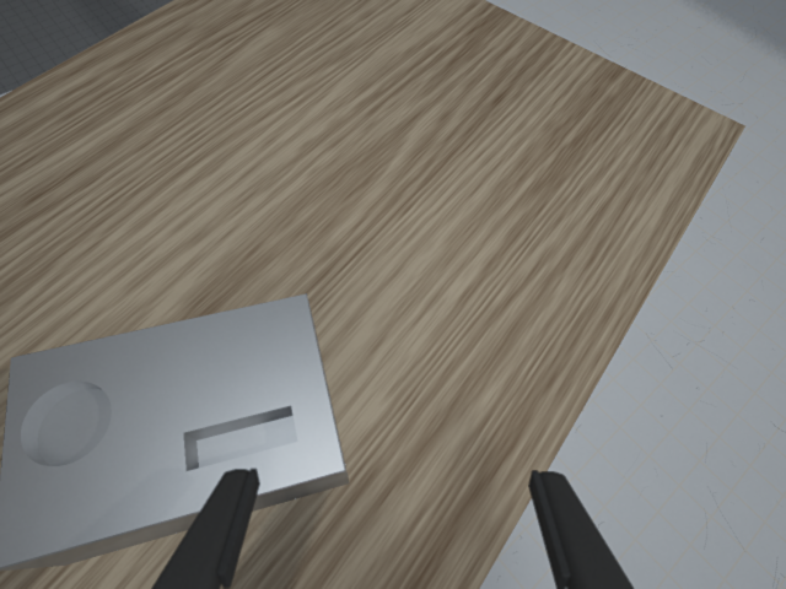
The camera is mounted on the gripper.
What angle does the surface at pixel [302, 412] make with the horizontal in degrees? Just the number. 0
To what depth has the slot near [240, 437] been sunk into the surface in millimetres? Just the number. 15
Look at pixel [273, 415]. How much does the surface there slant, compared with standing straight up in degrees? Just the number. 3
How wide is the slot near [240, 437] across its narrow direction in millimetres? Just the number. 13
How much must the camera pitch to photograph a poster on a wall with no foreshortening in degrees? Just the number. 62
